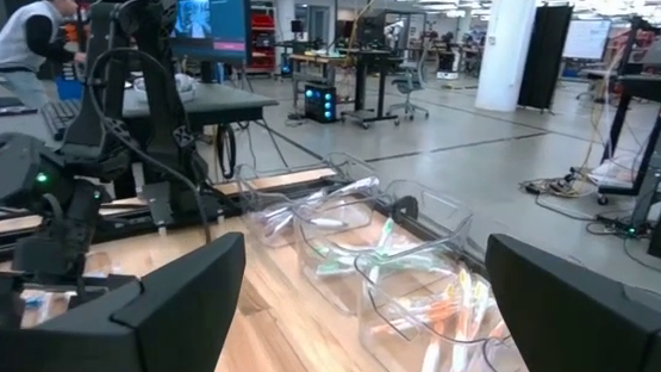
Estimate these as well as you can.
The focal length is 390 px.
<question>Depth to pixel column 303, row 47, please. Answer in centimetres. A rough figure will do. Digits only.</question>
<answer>538</answer>
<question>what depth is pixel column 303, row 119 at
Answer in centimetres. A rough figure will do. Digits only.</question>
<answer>536</answer>
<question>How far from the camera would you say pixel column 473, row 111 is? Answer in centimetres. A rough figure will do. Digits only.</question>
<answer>640</answer>
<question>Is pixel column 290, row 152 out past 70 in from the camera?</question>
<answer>Yes.</answer>
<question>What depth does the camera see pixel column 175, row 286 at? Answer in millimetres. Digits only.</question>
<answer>72</answer>
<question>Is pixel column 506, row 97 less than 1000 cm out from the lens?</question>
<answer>Yes.</answer>
